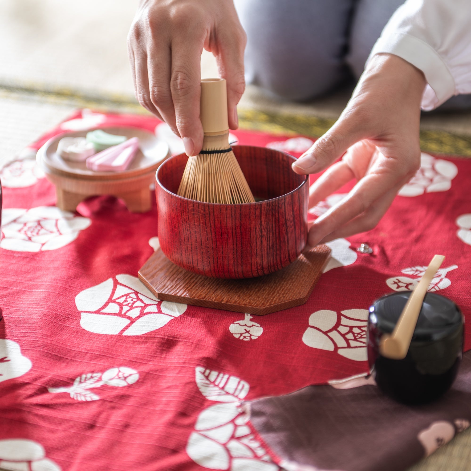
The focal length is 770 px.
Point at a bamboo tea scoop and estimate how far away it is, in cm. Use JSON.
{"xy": [408, 316], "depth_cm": 50.5}
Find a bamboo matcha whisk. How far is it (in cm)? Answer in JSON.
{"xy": [214, 154], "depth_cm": 63.9}
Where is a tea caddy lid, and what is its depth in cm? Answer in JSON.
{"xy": [428, 319], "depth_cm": 51.6}
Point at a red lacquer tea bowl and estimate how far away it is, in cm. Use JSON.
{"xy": [236, 223], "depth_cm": 60.2}
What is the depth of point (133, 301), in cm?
65.0
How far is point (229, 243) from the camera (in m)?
0.61
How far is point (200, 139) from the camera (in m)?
0.62
